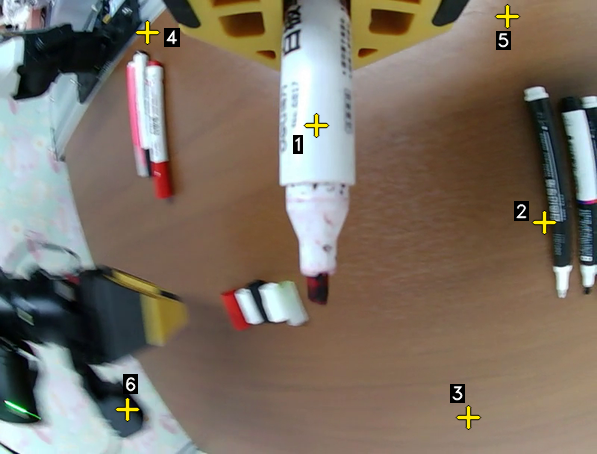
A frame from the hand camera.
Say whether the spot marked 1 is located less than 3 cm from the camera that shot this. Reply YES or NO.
NO.
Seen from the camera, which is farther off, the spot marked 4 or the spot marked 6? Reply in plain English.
It's the spot marked 4.
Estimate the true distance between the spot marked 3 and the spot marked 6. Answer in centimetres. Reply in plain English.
About 29.5 cm, straight-line.
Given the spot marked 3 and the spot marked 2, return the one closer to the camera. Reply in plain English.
The nearer one is the spot marked 2.
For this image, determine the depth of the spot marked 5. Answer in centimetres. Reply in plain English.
I'd estimate 13.5 cm.
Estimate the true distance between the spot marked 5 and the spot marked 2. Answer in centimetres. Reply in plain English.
~13.6 cm
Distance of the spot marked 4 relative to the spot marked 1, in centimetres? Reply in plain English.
Roughly 34.4 cm.
